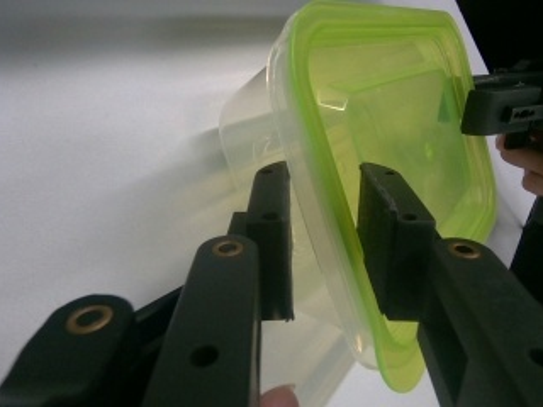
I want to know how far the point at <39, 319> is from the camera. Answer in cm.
Its depth is about 9.6 cm.

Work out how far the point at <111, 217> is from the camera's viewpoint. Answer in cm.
It's roughly 11.4 cm from the lens.

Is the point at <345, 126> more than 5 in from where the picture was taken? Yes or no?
yes

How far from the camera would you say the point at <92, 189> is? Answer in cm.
The point at <92, 189> sits about 11.3 cm away.

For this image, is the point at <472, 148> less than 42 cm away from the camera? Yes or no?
yes

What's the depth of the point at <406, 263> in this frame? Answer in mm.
80 mm, roughly.

